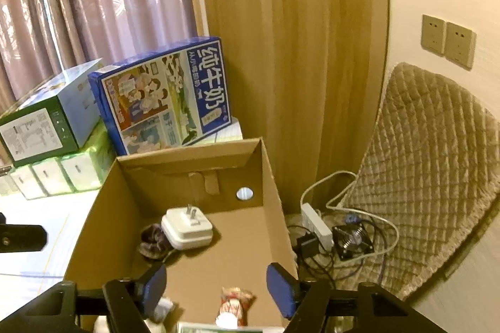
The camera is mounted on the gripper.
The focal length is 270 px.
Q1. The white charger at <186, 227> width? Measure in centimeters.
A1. about 6.9 cm

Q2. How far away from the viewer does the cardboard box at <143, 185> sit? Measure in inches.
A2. about 15.5 in

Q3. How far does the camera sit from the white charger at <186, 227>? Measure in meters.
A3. about 0.366 m

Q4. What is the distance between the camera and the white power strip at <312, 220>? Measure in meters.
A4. about 0.711 m

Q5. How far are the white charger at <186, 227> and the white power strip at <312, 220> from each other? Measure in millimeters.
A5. about 464 mm

